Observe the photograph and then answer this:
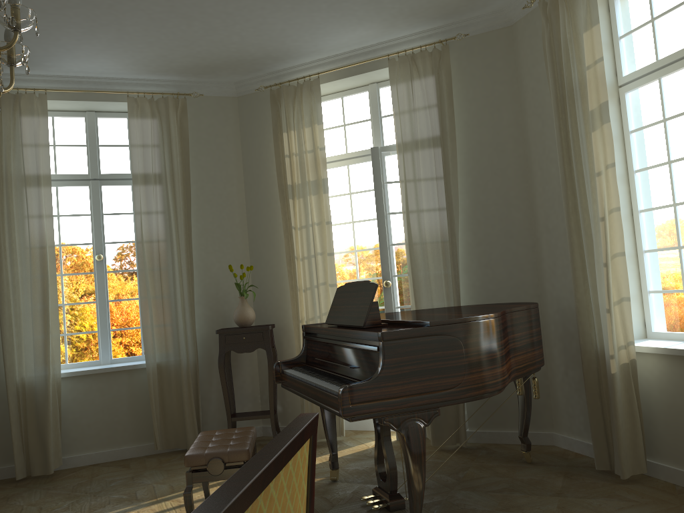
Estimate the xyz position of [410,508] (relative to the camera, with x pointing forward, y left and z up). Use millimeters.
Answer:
(3107, -359, -1323)

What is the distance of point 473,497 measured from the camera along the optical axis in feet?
12.4

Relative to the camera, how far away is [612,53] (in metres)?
4.37

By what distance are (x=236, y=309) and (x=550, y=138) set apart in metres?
3.17

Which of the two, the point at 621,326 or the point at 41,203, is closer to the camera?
the point at 621,326

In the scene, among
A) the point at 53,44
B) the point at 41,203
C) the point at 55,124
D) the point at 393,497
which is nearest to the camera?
the point at 393,497

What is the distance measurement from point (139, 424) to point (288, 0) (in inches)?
157

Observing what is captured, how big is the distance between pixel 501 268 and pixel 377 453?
1.99m

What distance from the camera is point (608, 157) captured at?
3862 mm

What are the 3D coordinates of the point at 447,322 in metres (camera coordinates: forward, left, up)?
(3.17, -0.56, -0.35)

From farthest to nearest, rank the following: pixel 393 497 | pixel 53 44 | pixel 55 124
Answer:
pixel 55 124
pixel 53 44
pixel 393 497

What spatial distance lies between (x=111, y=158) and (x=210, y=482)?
336 centimetres

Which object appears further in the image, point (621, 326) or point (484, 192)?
point (484, 192)

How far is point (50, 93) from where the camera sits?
5.57 m

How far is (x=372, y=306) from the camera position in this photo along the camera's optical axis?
3485 mm

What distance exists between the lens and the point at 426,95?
514 cm

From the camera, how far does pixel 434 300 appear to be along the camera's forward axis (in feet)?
16.6

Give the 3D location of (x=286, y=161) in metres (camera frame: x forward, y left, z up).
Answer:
(5.70, 0.53, 0.92)

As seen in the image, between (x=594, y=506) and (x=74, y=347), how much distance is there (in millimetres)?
4703

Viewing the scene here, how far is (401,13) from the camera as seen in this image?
4.83 meters

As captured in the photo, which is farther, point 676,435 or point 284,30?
point 284,30

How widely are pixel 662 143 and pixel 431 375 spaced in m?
2.41

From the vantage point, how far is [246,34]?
498cm
